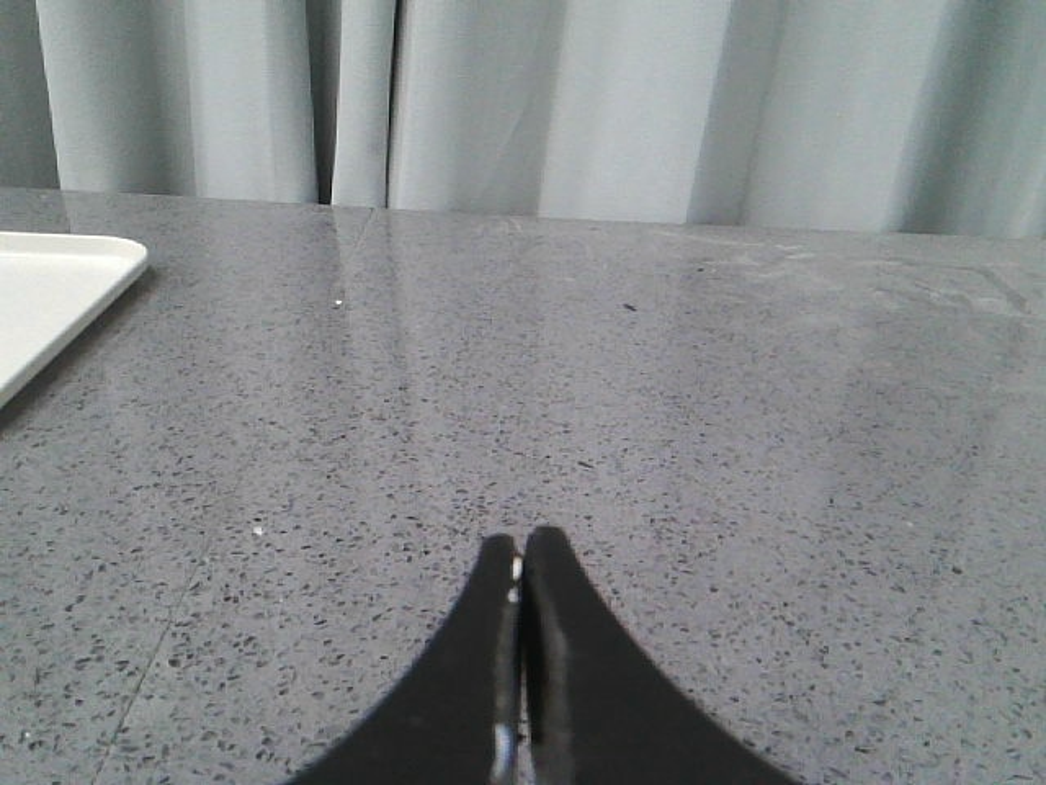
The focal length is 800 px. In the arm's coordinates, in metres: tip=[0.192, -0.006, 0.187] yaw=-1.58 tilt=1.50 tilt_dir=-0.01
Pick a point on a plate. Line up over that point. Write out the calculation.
Plate: pixel (59, 285)
Going straight down, the gripper lands: below the picture
Gap right in the picture ~ -0.242 m
Gap up in the picture ~ 0.305 m
Picture right, in the arm's axes = (cos(yaw), sin(yaw)) = (cos(-1.58), sin(-1.58)) = (-0.009, -1.000)
Picture up, in the arm's axes = (-sin(yaw), cos(yaw)) = (1.000, -0.009)
Move = gap right * picture right + gap up * picture up = -0.242 * (-0.009, -1.000) + 0.305 * (1.000, -0.009) = (0.307, 0.239) m
New position = tip + move = (0.192, -0.006) + (0.307, 0.239) = (0.499, 0.233) m
Length of the move = sqrt(0.307**2 + 0.239**2) = 0.389 m
Already lined up (within 0.02 m)? 0.389 >= 0.02, so no
